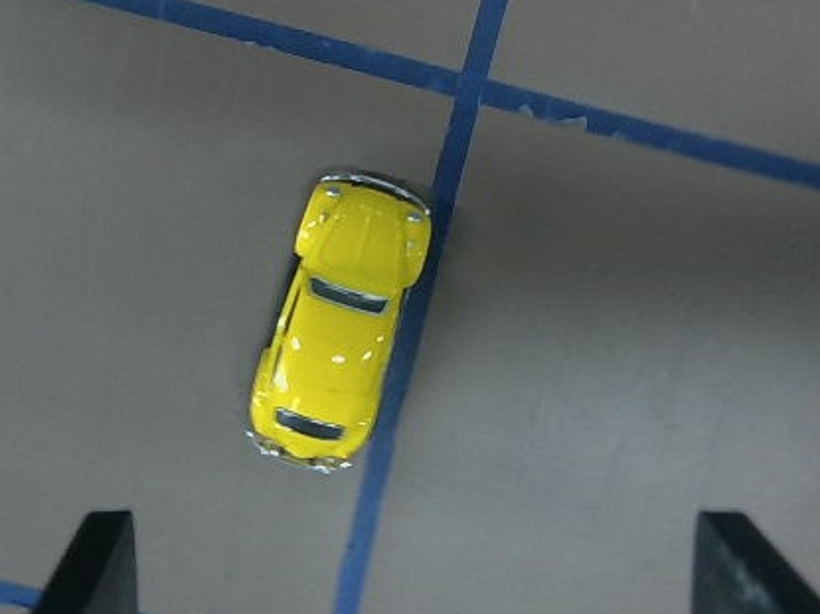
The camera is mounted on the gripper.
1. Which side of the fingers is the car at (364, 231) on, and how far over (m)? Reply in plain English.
Relative to the jaws, the side-to-side position of the car at (364, 231) is 0.004 m to the left.
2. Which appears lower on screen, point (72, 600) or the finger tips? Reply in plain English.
In the 2D image, point (72, 600) appears lower than the finger tips.
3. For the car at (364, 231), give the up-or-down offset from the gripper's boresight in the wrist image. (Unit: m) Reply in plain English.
On the wrist cam picture, the car at (364, 231) is away from where the fingers aim, vertically, by 0.030 m up.
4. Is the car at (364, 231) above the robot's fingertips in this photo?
Yes.
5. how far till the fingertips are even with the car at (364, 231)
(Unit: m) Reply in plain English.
Projected onto the approach axis, the distance from the fingertips to the car at (364, 231) comes to 0.161 m.
